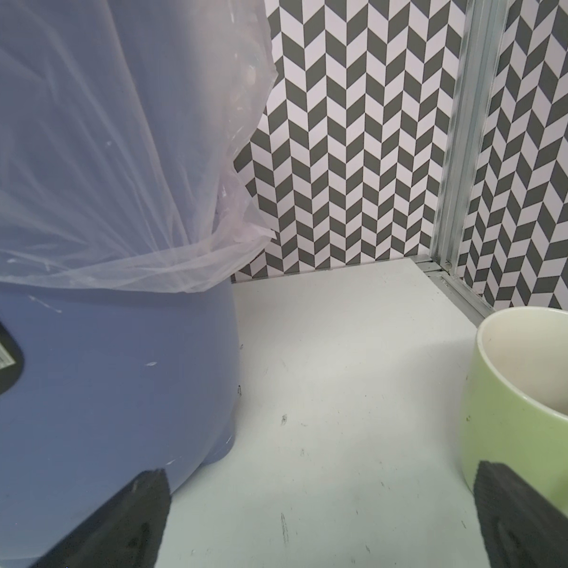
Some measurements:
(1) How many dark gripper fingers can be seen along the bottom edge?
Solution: Two fingers
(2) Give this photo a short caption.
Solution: Blue bin and green cup
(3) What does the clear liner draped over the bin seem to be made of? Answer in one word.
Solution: Plastic
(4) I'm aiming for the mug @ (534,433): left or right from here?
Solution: right
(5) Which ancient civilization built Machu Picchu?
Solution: Machu Picchu was built by the Inca.
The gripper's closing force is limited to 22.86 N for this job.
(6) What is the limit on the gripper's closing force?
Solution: The gripper's closing force is limited to 22.86 N.
